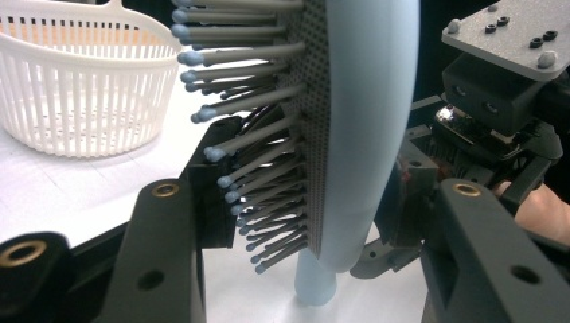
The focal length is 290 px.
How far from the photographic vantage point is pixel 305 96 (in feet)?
0.229

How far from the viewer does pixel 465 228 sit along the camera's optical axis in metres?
0.063

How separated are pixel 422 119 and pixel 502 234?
13.8 centimetres

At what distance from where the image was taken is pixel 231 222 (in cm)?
8.8

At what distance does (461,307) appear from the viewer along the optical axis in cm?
6.0

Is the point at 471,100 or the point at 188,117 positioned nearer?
the point at 471,100

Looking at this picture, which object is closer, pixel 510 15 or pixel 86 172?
pixel 510 15

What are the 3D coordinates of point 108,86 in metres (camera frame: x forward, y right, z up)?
(0.208, -0.127, 0.054)

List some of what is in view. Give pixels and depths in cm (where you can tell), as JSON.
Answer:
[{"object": "grey bristles", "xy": [254, 133]}, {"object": "white slatted basket", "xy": [74, 88], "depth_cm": 19.7}]

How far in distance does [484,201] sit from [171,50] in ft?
0.951

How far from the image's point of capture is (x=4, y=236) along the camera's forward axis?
0.581 ft

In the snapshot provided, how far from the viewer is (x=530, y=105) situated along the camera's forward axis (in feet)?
0.448

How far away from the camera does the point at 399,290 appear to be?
27.6 cm

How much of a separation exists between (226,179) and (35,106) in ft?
0.661

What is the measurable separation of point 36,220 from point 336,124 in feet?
0.725

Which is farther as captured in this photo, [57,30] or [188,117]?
[188,117]

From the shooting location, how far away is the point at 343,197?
76 mm

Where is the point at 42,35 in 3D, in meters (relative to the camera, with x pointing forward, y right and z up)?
(0.234, -0.196, 0.102)
